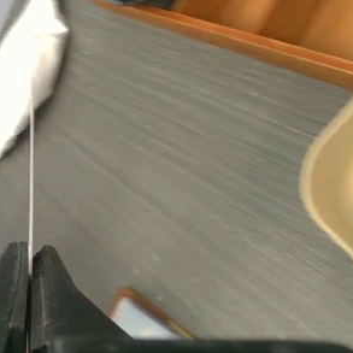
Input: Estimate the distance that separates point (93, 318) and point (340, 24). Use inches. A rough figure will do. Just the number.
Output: 13
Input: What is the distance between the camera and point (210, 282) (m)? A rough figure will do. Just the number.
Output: 0.40
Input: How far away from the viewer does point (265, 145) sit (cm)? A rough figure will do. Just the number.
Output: 40
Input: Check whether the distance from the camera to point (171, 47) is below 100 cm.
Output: yes
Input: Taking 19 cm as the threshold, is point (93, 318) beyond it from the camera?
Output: no
